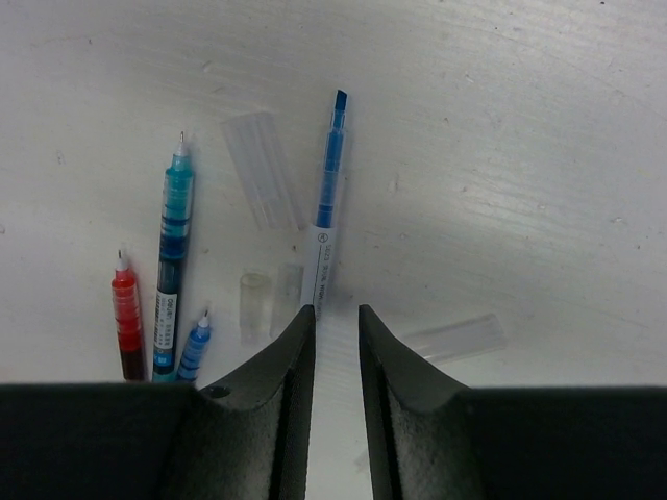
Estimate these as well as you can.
Camera-to-point at (462, 114) range, in cm? A rough figure will do.
13 centimetres

What depth does the camera see the point at (588, 367) at, in cm? A rough figure will do.
17 centimetres

At what distance from the camera does the point at (639, 50) appear, in cm? A rough figure will do.
12 centimetres

Tell which is farther away: the point at (620, 364) or the point at (417, 385).
The point at (620, 364)

